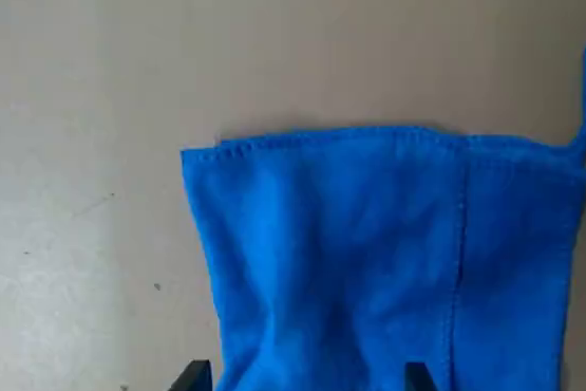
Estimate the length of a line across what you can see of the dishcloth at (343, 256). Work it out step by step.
Real size ≈ 16.7 cm
Edges: (209, 268), (575, 236)
Apparent size = √((575 − 209)² + (268 − 236)²) = 367 px
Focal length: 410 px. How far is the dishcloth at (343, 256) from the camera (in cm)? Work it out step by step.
Depth = focal length × real size ÷ apparent size = 410 × 16.7 ÷ 367 = 18.7 cm
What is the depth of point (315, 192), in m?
0.17
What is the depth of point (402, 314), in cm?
19.0
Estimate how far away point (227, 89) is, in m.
0.17
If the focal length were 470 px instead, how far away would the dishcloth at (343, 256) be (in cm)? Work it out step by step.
Depth = focal length × real size ÷ apparent size = 470 × 16.7 ÷ 367 = 21.4 cm
